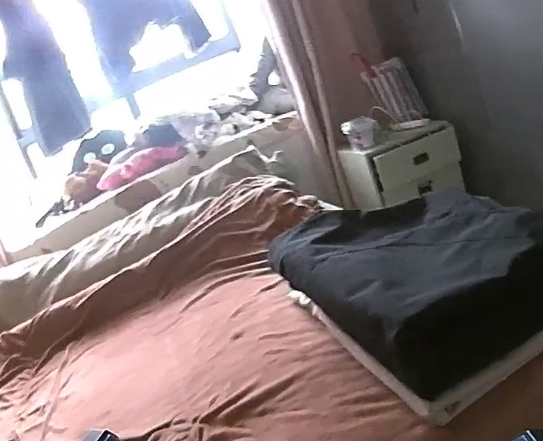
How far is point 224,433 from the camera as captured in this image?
1.470 feet

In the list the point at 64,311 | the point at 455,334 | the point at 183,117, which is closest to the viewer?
the point at 455,334

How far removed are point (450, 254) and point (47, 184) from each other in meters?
1.523

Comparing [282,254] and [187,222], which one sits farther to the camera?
[187,222]

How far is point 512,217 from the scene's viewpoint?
0.439 meters

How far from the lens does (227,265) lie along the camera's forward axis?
0.876 m

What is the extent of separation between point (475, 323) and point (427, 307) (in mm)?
57

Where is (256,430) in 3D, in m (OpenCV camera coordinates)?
(-0.018, 0.211, 0.440)

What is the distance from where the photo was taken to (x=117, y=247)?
1.006 meters

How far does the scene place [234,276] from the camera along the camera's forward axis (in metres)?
0.827

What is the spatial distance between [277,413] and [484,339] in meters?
0.223

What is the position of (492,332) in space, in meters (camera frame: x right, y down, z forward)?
(0.197, 0.096, 0.376)

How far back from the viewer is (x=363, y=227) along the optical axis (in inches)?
22.26

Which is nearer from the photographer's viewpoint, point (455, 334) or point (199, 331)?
point (455, 334)

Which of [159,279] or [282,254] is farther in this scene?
[159,279]

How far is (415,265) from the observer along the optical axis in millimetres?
428

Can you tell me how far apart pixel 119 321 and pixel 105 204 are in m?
0.580

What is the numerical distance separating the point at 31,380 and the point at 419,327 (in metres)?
0.699

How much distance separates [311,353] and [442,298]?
22.2 cm

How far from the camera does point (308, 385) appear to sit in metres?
0.478

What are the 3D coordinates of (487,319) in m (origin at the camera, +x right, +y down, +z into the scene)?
(0.189, 0.083, 0.372)

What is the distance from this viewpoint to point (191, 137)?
4.587ft

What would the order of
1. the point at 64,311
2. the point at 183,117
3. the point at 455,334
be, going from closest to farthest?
the point at 455,334, the point at 64,311, the point at 183,117
